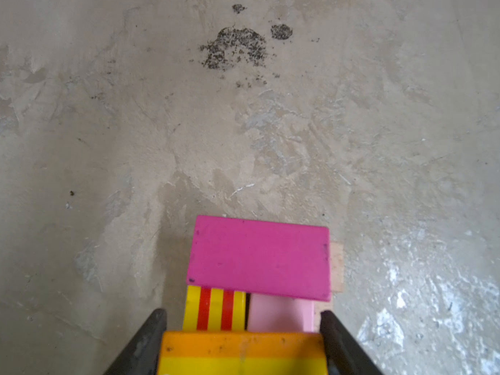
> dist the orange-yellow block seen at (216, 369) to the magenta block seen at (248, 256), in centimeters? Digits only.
3.9
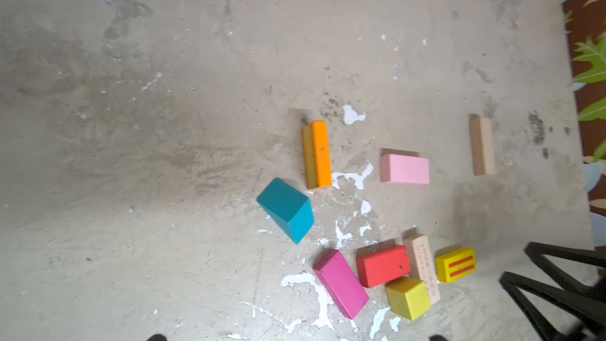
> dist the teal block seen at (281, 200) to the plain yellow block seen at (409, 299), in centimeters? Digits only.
16.4
